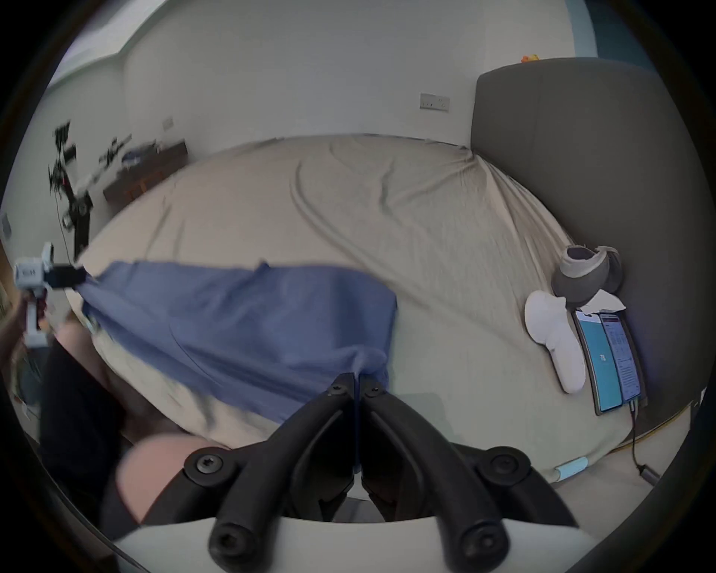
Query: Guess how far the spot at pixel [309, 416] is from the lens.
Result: 6.7 centimetres
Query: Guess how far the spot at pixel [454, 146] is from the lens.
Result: 96.2 centimetres
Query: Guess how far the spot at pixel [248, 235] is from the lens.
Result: 32.5 centimetres
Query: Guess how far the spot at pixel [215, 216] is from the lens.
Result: 39.1 centimetres
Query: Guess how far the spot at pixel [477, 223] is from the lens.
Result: 34.5 centimetres
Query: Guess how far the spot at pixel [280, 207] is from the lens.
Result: 39.0 centimetres
